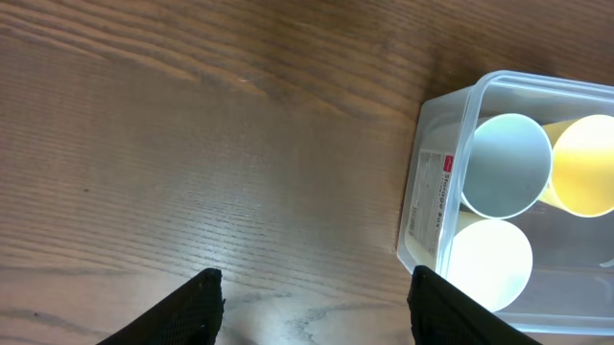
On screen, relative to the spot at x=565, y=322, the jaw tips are higher.
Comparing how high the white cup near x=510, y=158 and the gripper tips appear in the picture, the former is higher.
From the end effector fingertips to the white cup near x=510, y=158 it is 23.5 centimetres.
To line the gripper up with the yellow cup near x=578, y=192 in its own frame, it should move 21.1 centimetres to the right and 4.7 centimetres down.
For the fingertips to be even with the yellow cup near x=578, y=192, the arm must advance 14.0 centimetres.
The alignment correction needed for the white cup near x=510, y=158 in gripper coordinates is 16.6 centimetres to the right and 2.9 centimetres down.
